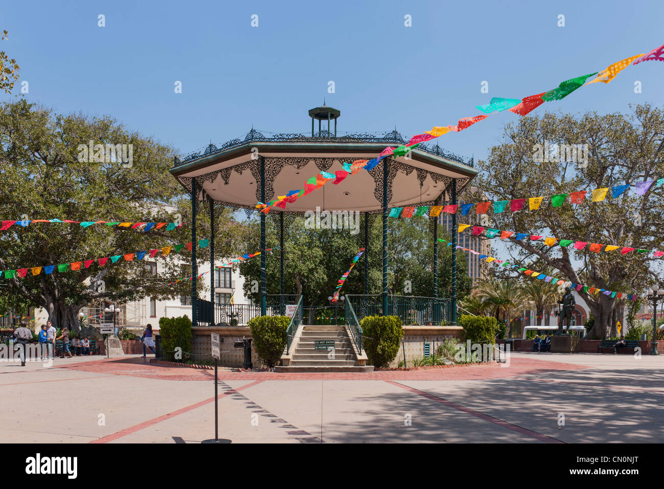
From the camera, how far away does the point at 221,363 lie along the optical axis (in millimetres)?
17094

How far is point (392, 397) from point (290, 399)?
1.93 meters

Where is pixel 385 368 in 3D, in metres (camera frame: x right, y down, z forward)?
(1.56, 3.61, 15.84)

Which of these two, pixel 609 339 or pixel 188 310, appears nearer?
pixel 609 339

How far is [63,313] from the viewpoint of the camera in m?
29.8

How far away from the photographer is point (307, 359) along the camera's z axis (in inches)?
613

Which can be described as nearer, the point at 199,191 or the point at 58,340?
the point at 199,191

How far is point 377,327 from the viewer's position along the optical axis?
1571 centimetres

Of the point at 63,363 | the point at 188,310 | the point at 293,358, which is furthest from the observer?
the point at 188,310

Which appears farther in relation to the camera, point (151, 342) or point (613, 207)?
point (613, 207)

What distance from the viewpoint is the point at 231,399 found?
395 inches

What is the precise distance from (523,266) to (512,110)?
2807 cm

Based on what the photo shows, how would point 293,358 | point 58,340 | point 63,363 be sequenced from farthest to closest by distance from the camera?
point 58,340
point 63,363
point 293,358

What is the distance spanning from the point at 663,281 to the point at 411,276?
17.9 m

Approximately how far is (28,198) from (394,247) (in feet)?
94.9

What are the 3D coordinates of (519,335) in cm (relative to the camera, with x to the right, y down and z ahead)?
(2560, 1236, 7406)

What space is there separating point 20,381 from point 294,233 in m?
26.3

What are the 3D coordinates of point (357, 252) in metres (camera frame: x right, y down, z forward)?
(1.73, 0.58, 37.09)

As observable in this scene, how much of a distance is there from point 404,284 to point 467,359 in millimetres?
26449

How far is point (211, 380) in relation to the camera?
529 inches

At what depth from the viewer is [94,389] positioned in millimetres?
11703

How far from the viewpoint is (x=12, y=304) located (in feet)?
97.8

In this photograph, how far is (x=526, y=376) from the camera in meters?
14.9
